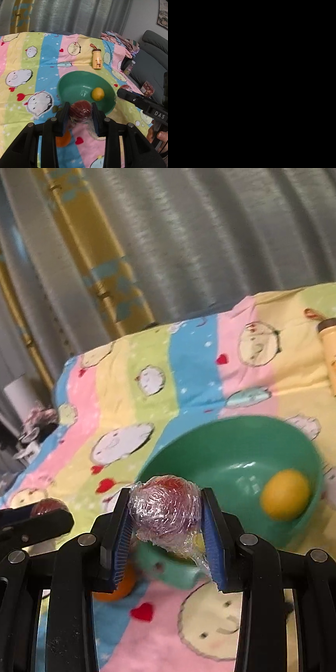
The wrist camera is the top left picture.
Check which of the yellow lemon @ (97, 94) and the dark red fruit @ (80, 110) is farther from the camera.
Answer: the yellow lemon
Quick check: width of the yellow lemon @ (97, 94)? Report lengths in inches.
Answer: about 2 inches
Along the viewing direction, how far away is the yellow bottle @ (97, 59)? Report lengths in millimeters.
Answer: about 505 millimeters
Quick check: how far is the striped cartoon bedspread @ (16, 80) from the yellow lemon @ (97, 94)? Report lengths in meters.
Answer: about 0.39 meters
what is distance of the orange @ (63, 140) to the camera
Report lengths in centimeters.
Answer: about 16 centimeters
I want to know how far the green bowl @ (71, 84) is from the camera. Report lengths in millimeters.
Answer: about 330 millimeters
